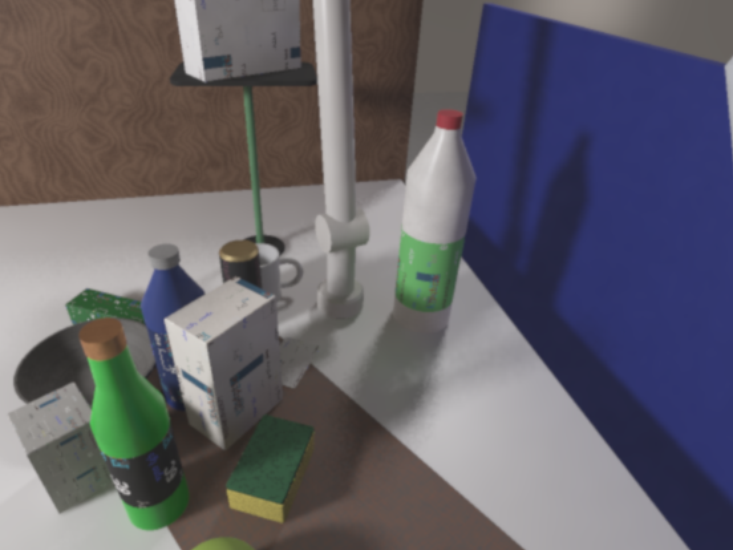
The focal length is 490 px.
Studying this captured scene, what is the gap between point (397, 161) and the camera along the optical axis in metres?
1.176

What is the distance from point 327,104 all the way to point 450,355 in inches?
14.82

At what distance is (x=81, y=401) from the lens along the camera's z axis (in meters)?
0.476

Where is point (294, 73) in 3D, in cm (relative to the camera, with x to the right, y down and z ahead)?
(-10.7, -29.7, 72.7)

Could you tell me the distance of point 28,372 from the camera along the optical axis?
0.587 meters

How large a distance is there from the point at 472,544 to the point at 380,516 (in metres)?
0.092

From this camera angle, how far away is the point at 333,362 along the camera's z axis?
0.677m

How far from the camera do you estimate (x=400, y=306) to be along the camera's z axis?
734mm

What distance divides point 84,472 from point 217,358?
6.90 inches

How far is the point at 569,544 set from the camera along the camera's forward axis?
0.488 meters

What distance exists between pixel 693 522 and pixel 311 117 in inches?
37.63

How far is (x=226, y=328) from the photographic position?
1.569 ft

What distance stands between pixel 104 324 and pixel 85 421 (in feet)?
0.482

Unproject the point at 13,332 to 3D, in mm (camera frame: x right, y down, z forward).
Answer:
(-506, 83, 690)

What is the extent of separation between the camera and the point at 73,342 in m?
0.643

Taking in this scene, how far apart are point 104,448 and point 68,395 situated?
0.113m

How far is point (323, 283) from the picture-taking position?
0.769 m

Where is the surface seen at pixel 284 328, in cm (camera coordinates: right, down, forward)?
(-12.2, 8.0, 72.9)
